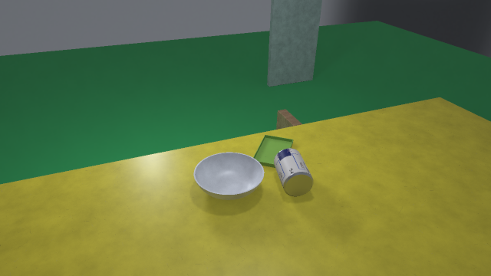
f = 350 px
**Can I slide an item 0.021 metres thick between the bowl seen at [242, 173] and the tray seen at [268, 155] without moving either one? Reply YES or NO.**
YES.

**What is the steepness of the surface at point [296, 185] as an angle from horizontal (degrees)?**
90

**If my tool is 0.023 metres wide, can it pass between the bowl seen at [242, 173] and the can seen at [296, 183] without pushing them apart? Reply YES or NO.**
YES.

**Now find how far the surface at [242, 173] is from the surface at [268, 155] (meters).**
0.124

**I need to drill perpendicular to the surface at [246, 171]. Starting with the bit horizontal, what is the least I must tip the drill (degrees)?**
48

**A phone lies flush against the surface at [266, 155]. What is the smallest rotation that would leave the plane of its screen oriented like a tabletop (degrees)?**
0

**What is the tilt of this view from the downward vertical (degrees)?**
59

